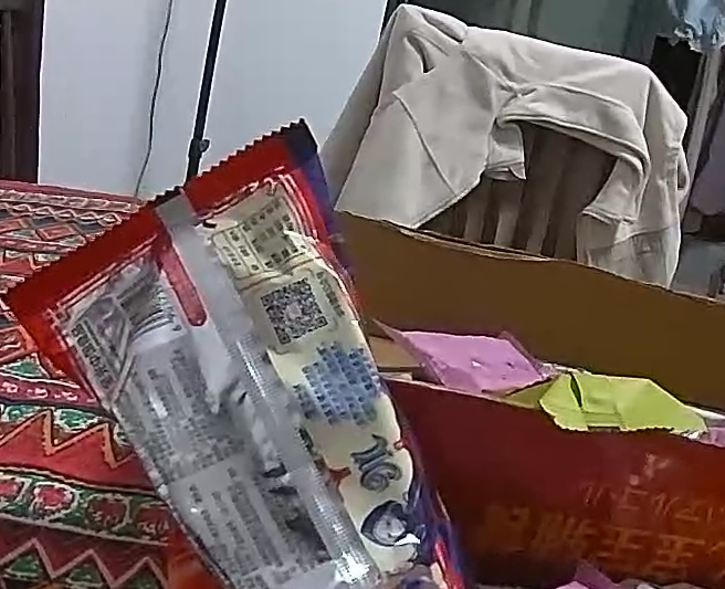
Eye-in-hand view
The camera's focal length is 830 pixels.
### does the camera sit more than 1 m from the spot at (274, 123)
True or false?
True

### Estimate how far from the lens the red snack bag at (260, 413) is. (in m) Number only.
0.216

### How far from the camera would you say the spot at (323, 318) is? (in m) Number only.
0.229

### whether the spot at (283, 81) is farther from the viewer than the spot at (375, 95)
True or false?
True

### the camera and the spot at (122, 466) more than 0.2 m apart? True or false?
True

